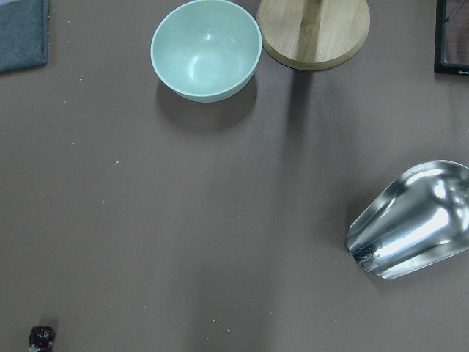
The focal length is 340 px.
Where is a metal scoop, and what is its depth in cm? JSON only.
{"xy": [414, 226], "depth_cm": 35.8}
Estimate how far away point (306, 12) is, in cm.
43.1
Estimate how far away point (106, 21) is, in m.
0.49
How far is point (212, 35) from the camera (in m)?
0.45
